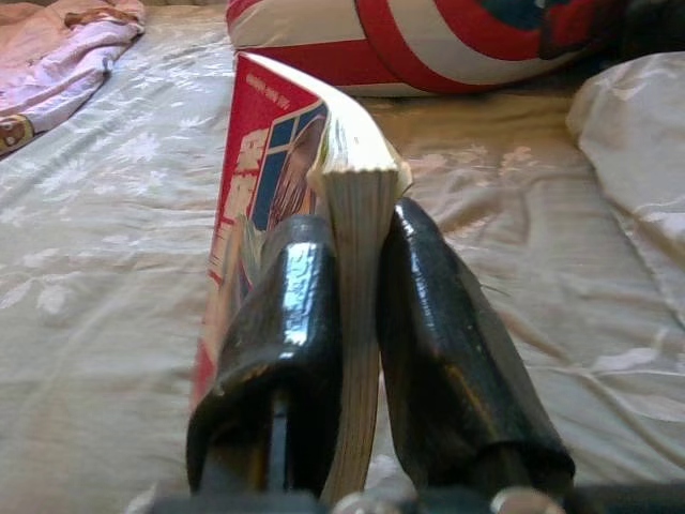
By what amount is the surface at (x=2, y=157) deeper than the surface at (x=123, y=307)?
about 23.5 centimeters

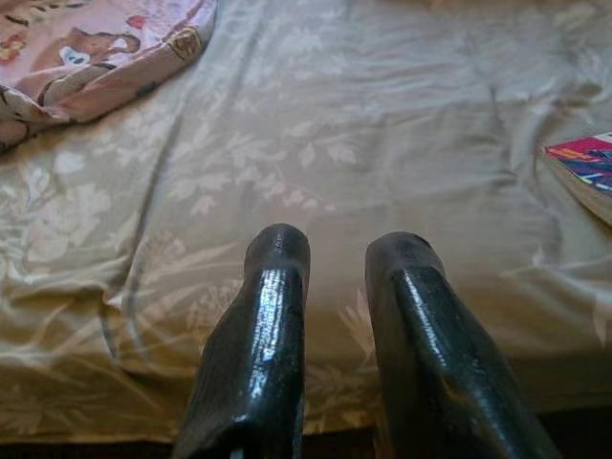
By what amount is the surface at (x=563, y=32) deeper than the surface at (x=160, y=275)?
about 15.4 centimeters

